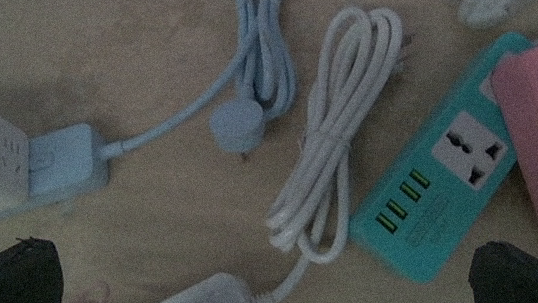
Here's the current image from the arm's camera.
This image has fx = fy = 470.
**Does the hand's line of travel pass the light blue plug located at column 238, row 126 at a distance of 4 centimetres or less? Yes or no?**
no

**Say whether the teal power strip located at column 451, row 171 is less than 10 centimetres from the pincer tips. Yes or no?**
no

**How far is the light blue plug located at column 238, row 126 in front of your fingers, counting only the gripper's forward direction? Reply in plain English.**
Around 19.0 centimetres to go.

